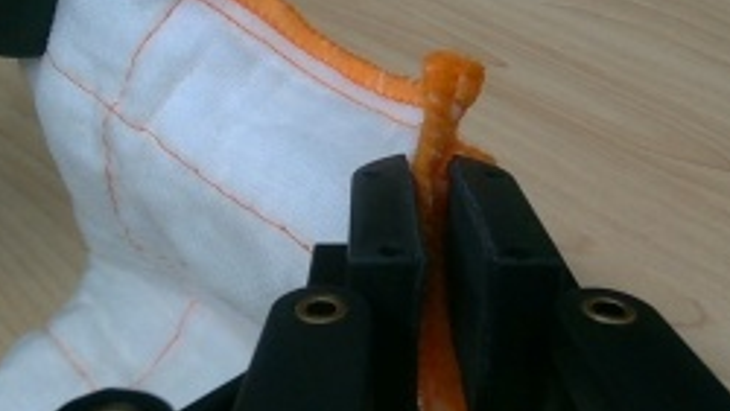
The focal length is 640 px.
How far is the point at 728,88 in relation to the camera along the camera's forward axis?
254mm

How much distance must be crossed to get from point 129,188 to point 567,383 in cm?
10.2

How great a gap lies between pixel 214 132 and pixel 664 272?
16.1cm

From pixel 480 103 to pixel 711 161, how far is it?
0.090m

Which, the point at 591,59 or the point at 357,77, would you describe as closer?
the point at 357,77

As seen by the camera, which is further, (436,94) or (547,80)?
(547,80)

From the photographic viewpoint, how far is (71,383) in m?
0.206

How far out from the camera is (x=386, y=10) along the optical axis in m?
0.307

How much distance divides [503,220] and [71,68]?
105mm

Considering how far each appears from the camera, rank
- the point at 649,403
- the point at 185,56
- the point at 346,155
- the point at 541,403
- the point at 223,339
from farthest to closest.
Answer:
the point at 223,339 > the point at 185,56 > the point at 346,155 > the point at 541,403 > the point at 649,403

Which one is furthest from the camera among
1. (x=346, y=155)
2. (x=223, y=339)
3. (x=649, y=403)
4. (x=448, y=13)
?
(x=448, y=13)

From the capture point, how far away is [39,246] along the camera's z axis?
0.804 ft

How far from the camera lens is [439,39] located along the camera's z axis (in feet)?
0.952

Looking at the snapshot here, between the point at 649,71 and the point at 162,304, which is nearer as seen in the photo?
the point at 162,304

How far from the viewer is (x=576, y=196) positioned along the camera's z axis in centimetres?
23.2

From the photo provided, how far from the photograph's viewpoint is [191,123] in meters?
0.123

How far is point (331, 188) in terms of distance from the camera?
103 millimetres

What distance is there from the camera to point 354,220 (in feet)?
0.274

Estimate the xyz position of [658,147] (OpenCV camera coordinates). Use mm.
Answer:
(112, -22, 241)

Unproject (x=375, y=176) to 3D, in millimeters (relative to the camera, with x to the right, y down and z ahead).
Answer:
(2, -4, 95)

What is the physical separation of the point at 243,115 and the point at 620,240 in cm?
15.2

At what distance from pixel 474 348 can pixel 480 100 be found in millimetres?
198

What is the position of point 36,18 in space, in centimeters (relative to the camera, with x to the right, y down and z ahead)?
(-7.3, -4.1, 13.8)
